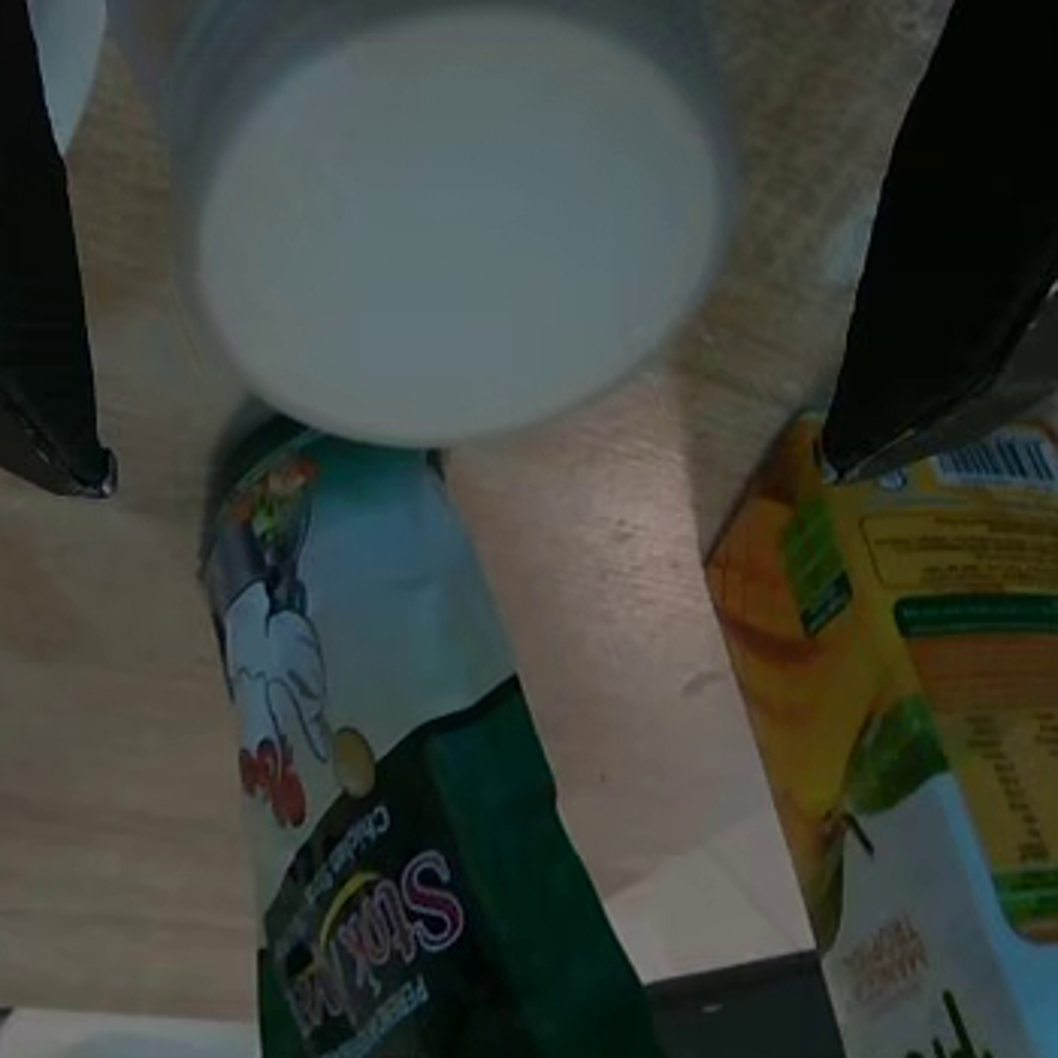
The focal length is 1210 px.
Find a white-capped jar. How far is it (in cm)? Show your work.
Position in the image: (439, 98)
Edge pixels: (173, 164), (733, 164)
Span in pixels = 733 - 173 = 560 px
Real span ≈ 3.7 cm
Distance = focal length · real span / span in pixels = 1210 · 3.7 / 560 = 8.0 cm
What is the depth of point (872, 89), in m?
0.22
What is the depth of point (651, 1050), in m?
0.18
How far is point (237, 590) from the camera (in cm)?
27.6
